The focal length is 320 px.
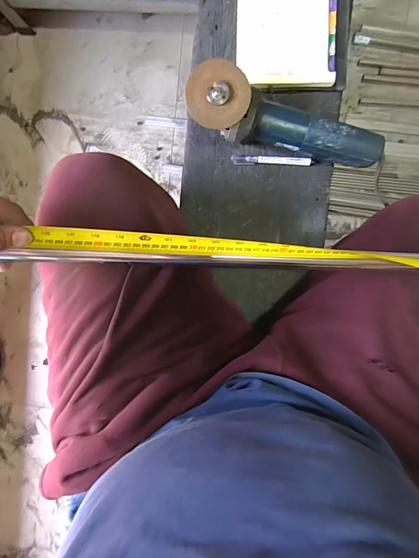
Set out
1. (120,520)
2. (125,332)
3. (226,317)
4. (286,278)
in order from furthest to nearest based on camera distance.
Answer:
(286,278), (226,317), (125,332), (120,520)

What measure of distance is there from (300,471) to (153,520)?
0.12 m

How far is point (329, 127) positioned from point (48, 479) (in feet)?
1.90

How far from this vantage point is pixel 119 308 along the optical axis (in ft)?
1.11

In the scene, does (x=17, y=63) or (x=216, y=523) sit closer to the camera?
(x=216, y=523)

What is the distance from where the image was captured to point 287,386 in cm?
36.7

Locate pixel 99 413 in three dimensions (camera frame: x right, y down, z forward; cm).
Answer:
(-11.8, 14.5, 34.5)

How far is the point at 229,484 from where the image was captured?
251mm

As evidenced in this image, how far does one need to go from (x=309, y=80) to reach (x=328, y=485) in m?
0.54

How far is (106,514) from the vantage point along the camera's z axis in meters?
0.26

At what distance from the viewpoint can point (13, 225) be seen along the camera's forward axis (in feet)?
1.04

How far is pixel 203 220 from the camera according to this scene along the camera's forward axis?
548 millimetres

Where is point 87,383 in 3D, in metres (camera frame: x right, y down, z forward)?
(-0.128, 0.111, 0.338)

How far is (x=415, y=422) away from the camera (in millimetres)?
364

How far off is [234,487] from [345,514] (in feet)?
0.27

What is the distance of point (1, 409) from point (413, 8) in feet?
5.48

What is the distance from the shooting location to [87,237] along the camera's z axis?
335mm

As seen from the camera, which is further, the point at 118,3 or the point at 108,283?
the point at 118,3

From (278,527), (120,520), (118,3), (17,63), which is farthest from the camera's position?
(17,63)

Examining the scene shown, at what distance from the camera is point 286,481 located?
0.811 ft

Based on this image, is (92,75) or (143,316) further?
(92,75)

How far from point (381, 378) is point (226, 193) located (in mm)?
355

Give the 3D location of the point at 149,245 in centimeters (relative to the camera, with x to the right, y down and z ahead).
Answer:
(-6.4, -3.6, 34.2)
